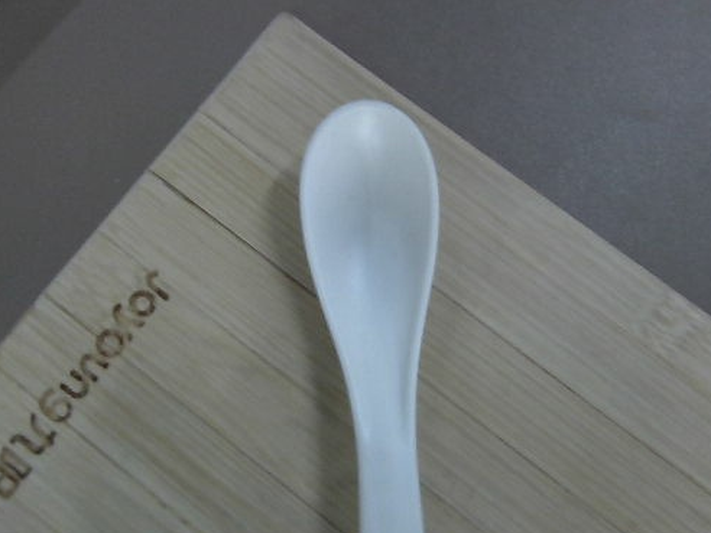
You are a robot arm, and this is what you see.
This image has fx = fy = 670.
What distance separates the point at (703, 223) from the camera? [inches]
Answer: 8.4 inches
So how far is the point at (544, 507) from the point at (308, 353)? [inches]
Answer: 3.0 inches
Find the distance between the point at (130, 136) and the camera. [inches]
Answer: 8.0 inches
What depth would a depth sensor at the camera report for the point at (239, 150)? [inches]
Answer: 7.5 inches
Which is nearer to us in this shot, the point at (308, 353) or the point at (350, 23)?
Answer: the point at (308, 353)
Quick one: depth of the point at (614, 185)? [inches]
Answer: 8.4 inches
